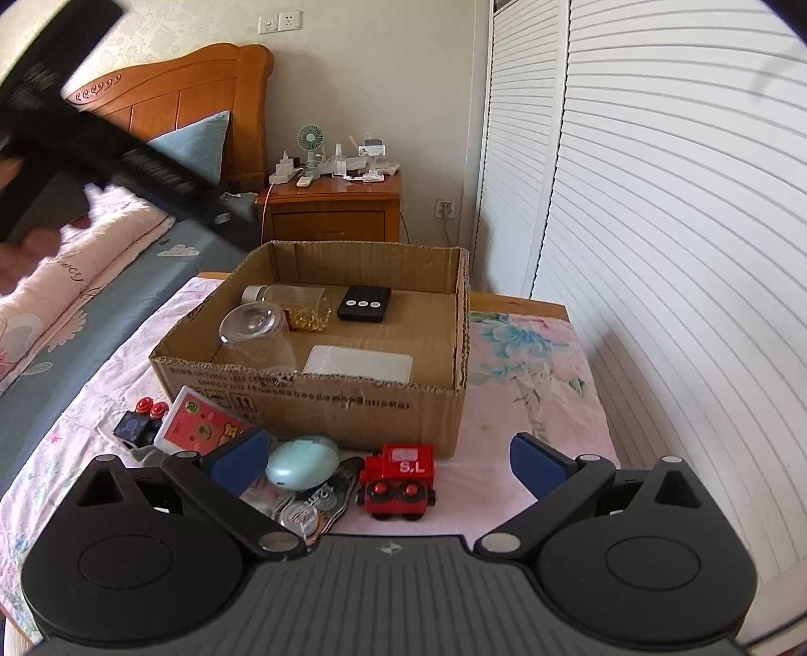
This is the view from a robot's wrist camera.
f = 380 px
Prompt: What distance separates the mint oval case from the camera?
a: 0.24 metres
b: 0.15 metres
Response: a

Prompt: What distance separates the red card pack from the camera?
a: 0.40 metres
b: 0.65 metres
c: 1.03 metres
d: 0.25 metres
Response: d

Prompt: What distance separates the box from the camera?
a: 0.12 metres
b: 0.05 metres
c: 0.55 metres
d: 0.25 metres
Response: d

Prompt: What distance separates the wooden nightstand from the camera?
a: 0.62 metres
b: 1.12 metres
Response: b

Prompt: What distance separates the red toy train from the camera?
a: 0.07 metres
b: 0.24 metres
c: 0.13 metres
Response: b

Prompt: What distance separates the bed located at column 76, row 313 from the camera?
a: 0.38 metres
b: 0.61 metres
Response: b

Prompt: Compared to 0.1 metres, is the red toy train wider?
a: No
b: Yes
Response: a

